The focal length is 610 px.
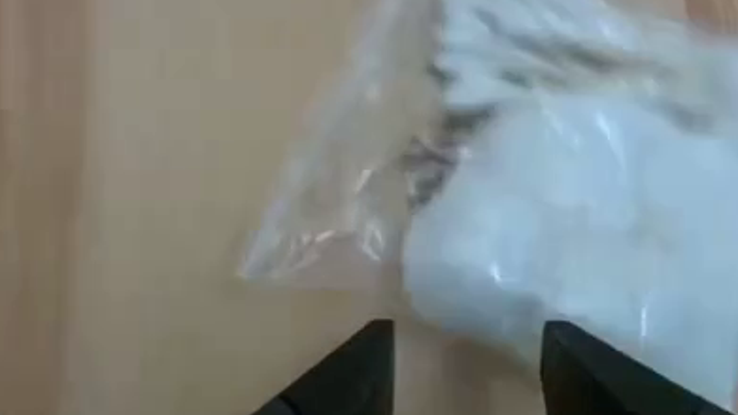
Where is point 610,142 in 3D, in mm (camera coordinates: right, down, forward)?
(51, -14, 126)

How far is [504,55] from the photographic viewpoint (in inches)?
5.39

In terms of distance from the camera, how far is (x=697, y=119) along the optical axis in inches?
5.27

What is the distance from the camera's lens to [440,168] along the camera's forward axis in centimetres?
13.5

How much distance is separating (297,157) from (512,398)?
0.068 meters

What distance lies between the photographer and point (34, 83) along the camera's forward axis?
129mm

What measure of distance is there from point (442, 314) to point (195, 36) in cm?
7.8

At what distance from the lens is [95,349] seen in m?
0.120

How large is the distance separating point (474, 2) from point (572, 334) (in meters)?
0.083

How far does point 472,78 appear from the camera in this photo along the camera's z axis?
13.6cm

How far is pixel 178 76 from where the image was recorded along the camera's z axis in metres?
0.132

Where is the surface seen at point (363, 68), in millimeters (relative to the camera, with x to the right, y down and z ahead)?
(-1, -30, 138)

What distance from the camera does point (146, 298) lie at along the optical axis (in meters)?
0.123

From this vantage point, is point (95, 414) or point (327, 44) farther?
point (327, 44)

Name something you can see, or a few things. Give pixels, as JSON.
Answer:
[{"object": "clear packet", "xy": [336, 248]}]

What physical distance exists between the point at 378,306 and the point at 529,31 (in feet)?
0.233

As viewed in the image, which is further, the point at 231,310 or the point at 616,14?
the point at 616,14
